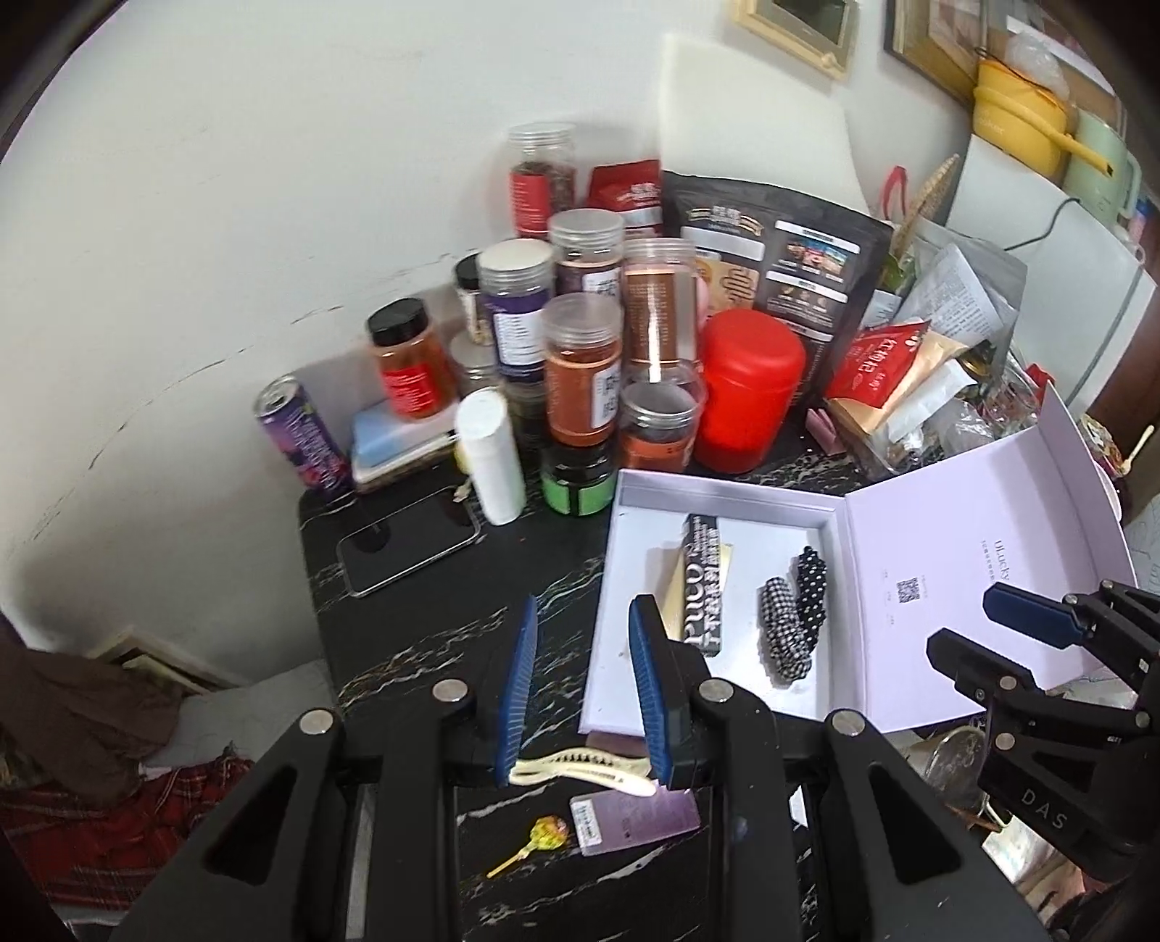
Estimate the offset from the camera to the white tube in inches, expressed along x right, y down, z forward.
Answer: (-3.0, -2.1, 13.2)
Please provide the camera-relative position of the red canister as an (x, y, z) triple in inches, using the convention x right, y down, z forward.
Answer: (5.9, -4.3, 13.7)
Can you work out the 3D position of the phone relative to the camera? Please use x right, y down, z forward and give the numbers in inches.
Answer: (-5.8, 1.5, 16.7)
